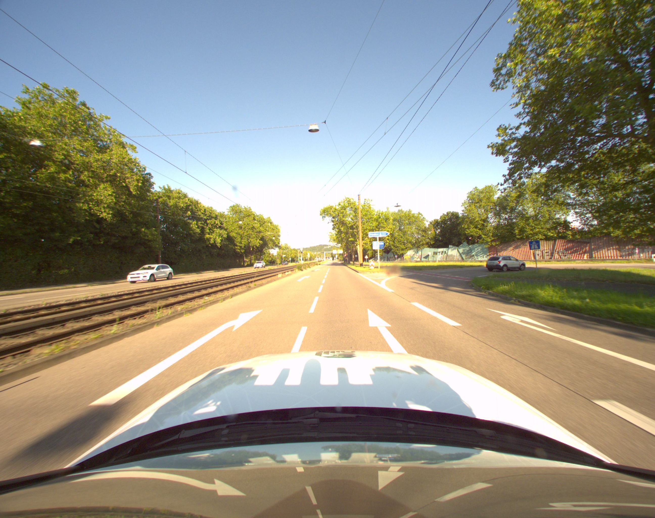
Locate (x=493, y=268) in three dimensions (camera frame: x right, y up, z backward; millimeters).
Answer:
(17406, -1122, -26397)

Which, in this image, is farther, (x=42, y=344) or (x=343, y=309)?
(x=343, y=309)

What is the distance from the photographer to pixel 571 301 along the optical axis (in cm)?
674

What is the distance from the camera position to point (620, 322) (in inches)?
214

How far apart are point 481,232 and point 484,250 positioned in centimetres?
467

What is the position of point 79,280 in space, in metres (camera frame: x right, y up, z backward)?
(-25.86, -2.32, -25.06)

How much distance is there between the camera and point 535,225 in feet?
162

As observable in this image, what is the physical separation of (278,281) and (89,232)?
23.2 m

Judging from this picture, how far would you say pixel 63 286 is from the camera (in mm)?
21654

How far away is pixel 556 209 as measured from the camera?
145 ft

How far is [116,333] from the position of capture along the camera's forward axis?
490 cm

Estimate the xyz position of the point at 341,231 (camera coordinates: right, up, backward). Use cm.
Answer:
(201, 522, -5053)

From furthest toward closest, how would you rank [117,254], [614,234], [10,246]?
[614,234] → [117,254] → [10,246]

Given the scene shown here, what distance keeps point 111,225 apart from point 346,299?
3265cm

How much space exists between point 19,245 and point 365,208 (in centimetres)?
4140

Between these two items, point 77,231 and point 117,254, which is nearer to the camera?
point 77,231

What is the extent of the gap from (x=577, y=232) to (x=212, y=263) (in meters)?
73.8

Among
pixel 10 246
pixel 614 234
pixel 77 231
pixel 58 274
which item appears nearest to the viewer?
pixel 10 246

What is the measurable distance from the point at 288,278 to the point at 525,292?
1567 centimetres

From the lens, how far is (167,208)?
147 ft

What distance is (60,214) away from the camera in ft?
72.4

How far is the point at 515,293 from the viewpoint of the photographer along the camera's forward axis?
9.14m
